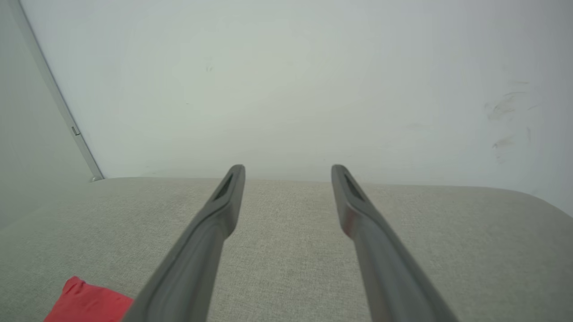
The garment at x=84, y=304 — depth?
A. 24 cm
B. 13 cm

A.

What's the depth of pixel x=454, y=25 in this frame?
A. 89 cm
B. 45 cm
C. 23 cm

B.

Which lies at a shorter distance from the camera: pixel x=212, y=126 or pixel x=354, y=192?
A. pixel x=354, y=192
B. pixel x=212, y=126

A.

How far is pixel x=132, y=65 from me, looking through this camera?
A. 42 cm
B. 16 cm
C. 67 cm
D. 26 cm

C.

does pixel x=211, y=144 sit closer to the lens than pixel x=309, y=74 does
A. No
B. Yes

A.

